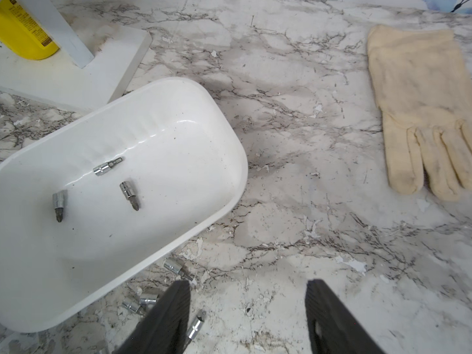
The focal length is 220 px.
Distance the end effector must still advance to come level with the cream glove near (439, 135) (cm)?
~20.3 centimetres
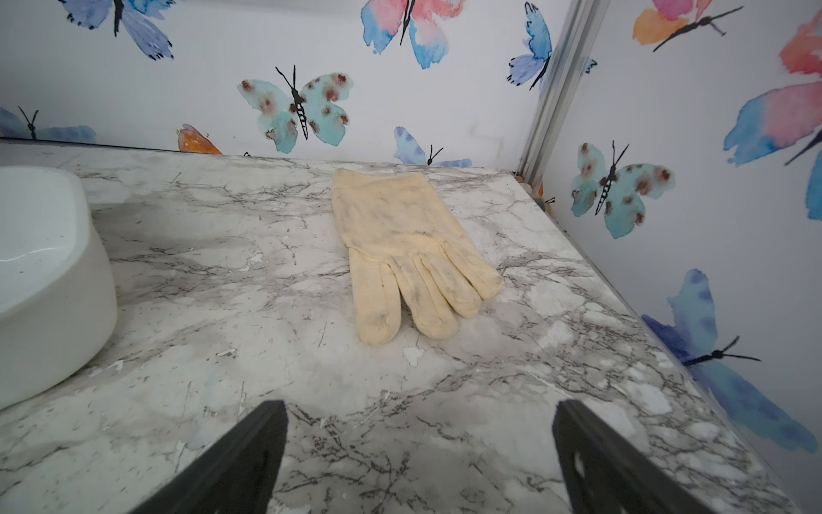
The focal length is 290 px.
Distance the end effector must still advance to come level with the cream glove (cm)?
~19.7 centimetres
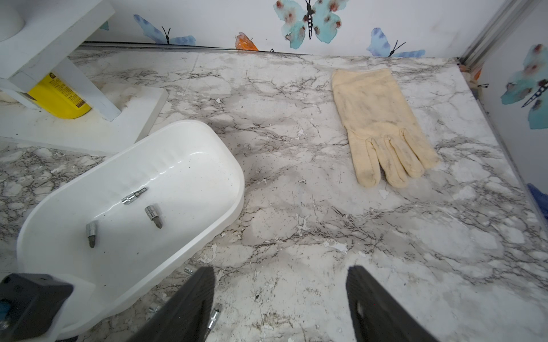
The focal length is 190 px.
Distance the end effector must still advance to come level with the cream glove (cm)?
~25.3 centimetres
